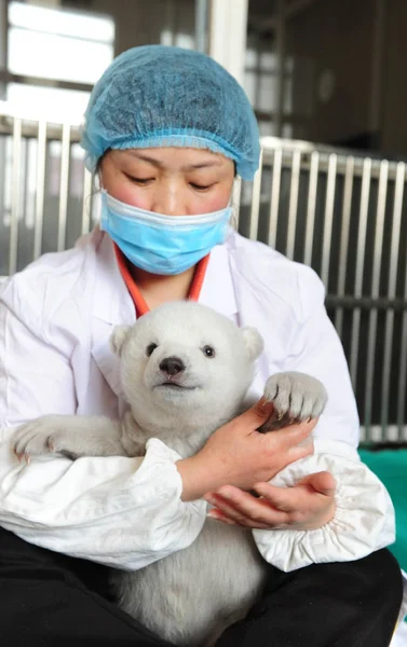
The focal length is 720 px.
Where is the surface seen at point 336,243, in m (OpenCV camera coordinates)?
(0.39, -0.24, 2.13)

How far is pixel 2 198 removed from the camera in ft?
6.21

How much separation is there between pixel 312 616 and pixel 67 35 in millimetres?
2509

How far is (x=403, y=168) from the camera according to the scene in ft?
6.90

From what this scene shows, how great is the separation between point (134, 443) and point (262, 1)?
10.7 feet

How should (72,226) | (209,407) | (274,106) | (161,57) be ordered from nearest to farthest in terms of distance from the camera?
1. (209,407)
2. (161,57)
3. (72,226)
4. (274,106)

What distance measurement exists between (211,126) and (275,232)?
1059 millimetres

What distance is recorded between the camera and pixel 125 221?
101cm

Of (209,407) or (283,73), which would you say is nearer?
(209,407)

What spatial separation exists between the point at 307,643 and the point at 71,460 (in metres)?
0.35

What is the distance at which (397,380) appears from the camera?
7.48 feet

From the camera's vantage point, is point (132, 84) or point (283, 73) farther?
point (283, 73)

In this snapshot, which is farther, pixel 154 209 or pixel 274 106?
pixel 274 106

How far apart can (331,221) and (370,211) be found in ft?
0.57

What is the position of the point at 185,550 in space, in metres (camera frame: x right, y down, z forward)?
(-0.02, 0.28, 0.88)

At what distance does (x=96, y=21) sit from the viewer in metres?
2.86

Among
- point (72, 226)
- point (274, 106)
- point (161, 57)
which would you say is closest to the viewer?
point (161, 57)

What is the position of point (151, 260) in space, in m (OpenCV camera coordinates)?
(-0.07, -0.09, 1.03)

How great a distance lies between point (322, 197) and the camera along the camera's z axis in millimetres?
2098

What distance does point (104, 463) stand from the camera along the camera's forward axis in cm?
86

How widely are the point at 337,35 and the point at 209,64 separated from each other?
3.00 m

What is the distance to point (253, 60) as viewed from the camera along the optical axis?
350cm

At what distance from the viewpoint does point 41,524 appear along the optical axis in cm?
85
